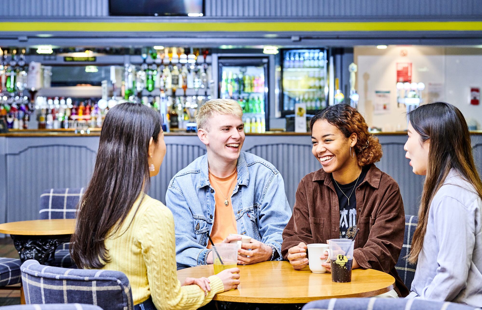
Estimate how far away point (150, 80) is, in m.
7.180
